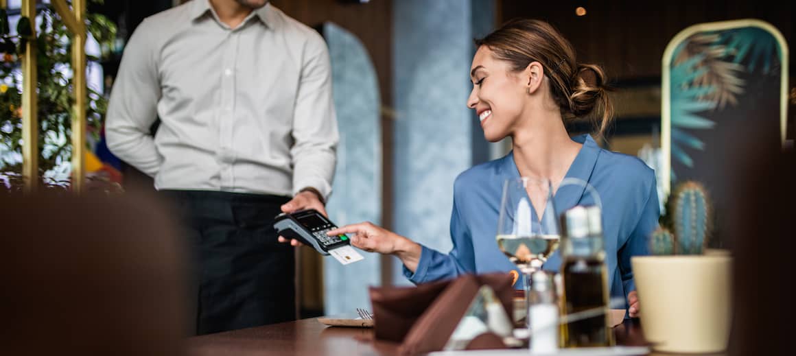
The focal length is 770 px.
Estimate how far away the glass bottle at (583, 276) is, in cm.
85.4
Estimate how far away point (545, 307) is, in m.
0.798
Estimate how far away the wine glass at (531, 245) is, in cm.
101.3
